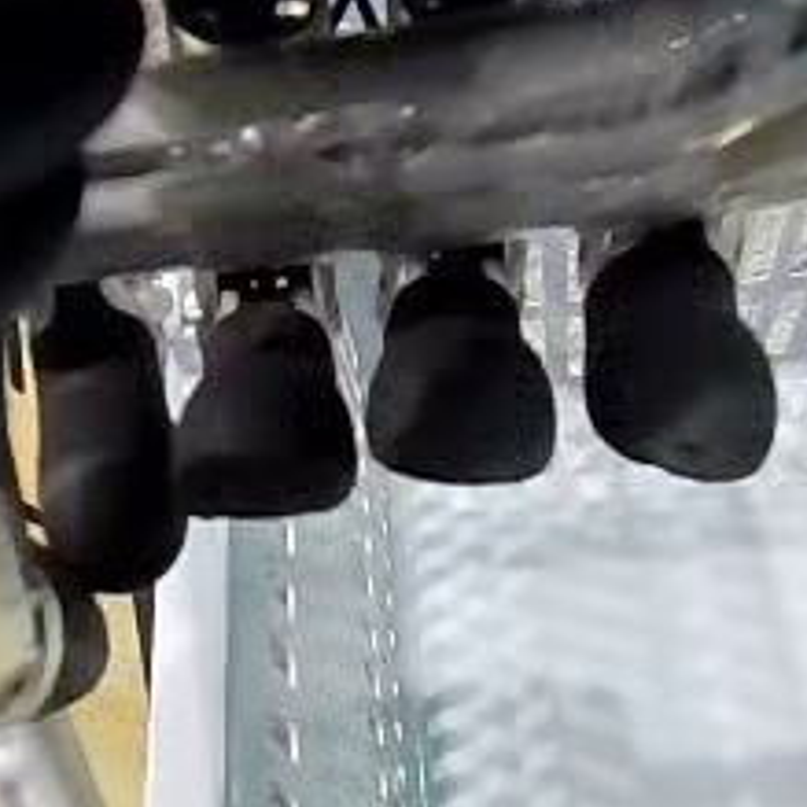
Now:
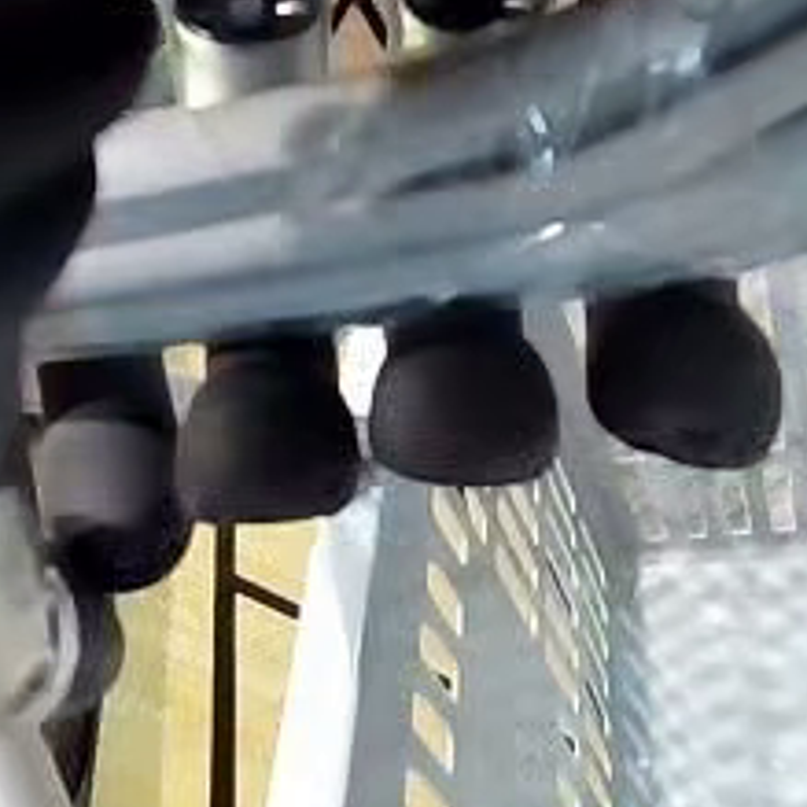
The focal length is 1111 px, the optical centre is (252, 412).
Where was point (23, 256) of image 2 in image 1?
on the gripper
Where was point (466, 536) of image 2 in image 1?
out of view
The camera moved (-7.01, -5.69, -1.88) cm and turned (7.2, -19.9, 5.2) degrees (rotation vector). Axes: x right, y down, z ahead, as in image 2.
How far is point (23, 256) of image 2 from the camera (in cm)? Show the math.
In image 1: it moves with the camera, so can't triangulate
Depth by eye ≈ 6.2 cm
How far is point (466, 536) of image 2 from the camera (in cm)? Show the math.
In image 1: out of view, so can't triangulate
Depth by eye ≈ 26.0 cm
